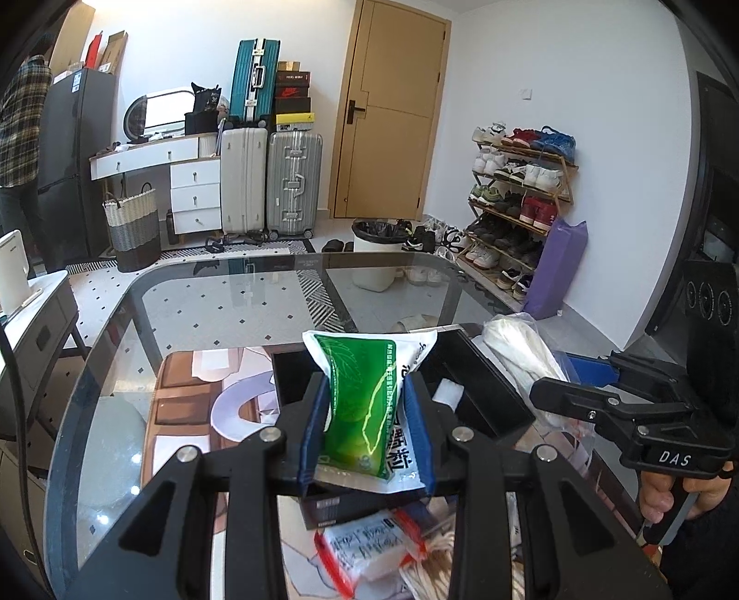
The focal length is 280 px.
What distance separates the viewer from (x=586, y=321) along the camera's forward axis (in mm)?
1258

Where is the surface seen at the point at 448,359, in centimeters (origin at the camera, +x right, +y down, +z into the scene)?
(8.0, 5.2, 27.0)

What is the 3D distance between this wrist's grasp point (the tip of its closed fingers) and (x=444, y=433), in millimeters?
56

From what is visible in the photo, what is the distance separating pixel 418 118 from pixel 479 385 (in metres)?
2.581

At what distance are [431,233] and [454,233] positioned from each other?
0.201 metres

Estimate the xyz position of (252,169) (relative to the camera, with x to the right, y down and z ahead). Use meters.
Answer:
(-0.715, -0.851, 1.507)

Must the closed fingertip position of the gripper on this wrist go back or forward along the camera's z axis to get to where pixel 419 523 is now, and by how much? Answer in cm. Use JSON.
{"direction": "forward", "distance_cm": 3.5}

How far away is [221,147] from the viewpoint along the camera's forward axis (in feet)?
4.437

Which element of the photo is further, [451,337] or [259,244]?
[259,244]

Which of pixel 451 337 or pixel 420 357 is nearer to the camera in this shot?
pixel 420 357

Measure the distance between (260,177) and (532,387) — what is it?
182.5cm

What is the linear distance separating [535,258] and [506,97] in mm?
1235

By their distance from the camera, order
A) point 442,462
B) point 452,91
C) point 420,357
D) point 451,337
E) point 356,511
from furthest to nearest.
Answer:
point 452,91
point 451,337
point 356,511
point 420,357
point 442,462

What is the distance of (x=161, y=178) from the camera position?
4.614 feet

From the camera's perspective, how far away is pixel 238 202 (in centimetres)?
159.1

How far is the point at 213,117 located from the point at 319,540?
6.562 feet

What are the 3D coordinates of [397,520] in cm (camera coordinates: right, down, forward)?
(1.9, 14.1, 14.7)

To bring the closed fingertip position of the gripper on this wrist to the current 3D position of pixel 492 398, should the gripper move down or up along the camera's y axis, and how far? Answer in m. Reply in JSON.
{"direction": "down", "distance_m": 0.044}

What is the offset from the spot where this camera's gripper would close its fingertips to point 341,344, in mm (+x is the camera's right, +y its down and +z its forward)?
(-12, -18, -4)

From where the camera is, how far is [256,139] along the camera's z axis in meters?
1.406

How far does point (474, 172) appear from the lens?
164.4 cm

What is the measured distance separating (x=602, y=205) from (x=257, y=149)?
6.588 feet

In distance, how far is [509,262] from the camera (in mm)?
1743

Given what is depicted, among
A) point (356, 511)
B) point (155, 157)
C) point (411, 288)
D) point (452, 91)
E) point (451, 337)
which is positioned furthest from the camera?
point (452, 91)

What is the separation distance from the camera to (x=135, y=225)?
1147mm

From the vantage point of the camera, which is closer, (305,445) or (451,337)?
(305,445)

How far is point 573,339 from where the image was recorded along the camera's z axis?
3.988 feet
